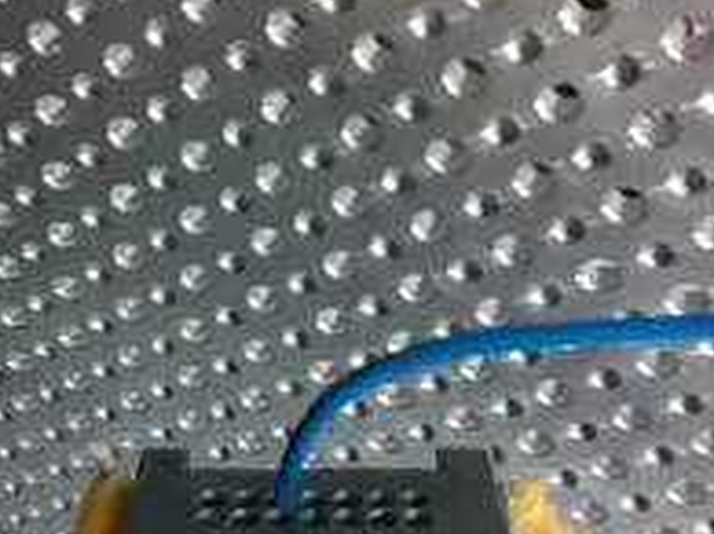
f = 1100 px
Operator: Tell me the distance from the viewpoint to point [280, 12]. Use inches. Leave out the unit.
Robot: 9.6
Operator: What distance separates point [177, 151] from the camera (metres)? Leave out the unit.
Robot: 0.275
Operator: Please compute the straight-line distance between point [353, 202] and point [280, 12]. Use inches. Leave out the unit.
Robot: 2.0
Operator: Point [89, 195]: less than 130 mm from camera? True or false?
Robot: false
